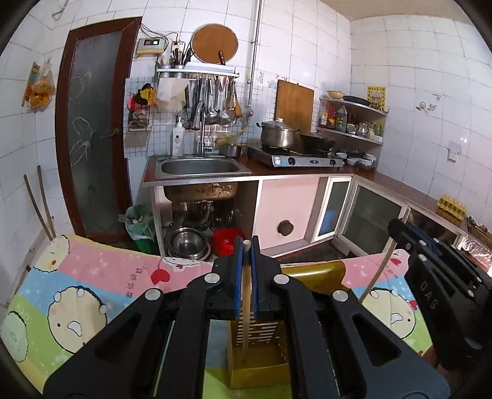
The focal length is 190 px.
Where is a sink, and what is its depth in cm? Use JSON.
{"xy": [200, 167], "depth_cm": 108.0}
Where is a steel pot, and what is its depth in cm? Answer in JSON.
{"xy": [278, 133], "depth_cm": 118.7}
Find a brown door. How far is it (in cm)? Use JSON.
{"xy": [92, 129], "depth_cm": 98.1}
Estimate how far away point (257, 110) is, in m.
1.444
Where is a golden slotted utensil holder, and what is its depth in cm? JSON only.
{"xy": [264, 341], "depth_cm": 19.9}
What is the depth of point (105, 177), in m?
1.159
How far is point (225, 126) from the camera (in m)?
1.355
